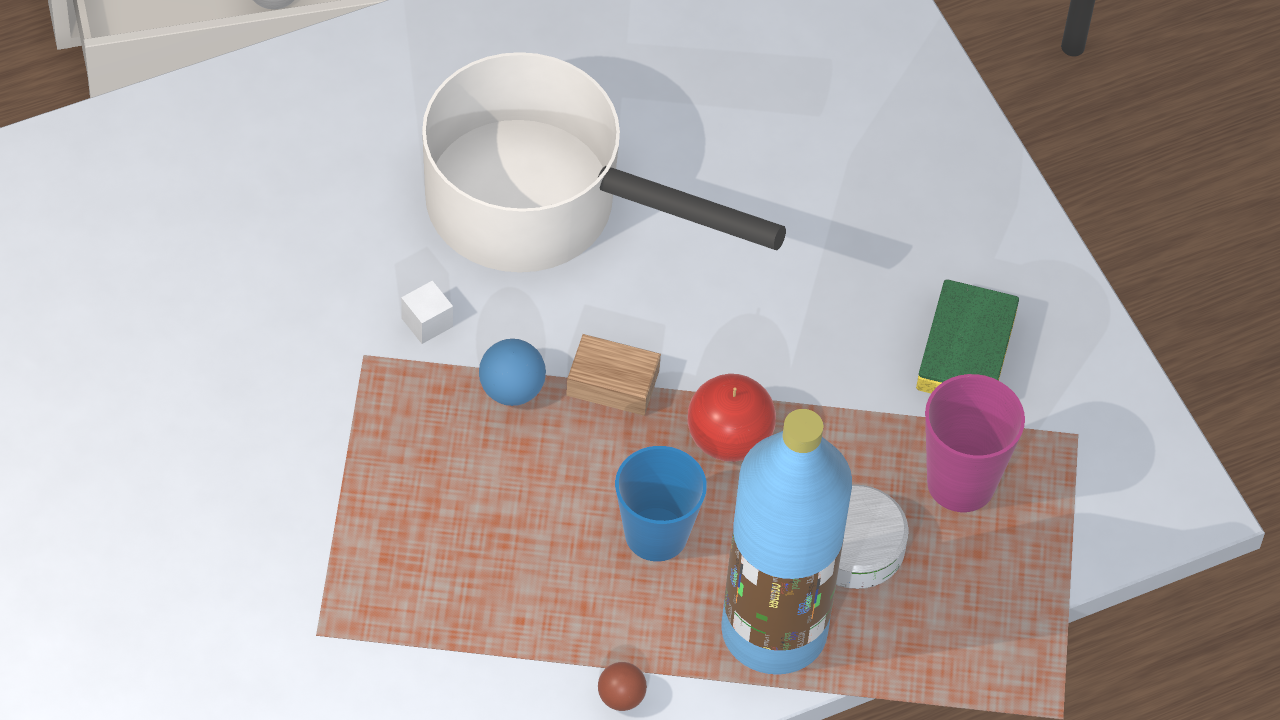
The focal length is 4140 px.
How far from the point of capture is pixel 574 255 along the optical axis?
3604mm

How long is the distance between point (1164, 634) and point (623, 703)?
1.25 m

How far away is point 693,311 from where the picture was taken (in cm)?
358.2

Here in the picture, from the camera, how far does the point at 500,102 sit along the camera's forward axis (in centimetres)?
365.8

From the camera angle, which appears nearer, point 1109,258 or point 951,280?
point 951,280

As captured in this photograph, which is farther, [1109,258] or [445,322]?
[1109,258]

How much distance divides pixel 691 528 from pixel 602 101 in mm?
412

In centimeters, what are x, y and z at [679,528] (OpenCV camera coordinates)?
(3.2, 13.8, 338.7)

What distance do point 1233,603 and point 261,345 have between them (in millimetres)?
1370

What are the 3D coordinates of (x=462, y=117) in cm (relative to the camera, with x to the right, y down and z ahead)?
(-15.6, -21.4, 364.8)

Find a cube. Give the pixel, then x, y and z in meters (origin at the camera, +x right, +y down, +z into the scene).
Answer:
(427,312), at (-0.181, -0.041, 3.530)

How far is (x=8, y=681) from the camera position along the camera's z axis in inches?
132.02

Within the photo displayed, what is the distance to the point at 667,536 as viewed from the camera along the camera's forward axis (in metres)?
3.40

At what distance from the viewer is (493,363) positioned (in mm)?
3481

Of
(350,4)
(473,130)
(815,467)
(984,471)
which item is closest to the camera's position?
(815,467)

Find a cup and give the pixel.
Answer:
[659, 500]

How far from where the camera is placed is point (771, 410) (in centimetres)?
346.7

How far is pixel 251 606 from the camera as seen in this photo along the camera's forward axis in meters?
3.40

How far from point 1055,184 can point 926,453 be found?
4.497ft
